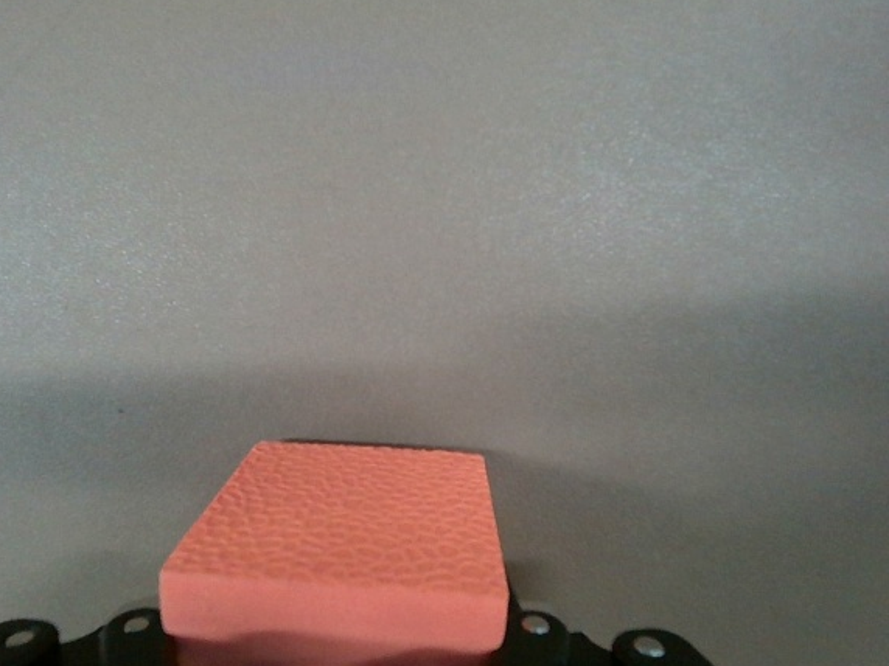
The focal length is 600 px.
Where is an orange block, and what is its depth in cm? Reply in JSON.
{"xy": [348, 544], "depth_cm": 11.7}
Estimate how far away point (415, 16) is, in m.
0.15
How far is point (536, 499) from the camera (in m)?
0.16
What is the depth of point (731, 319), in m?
0.15
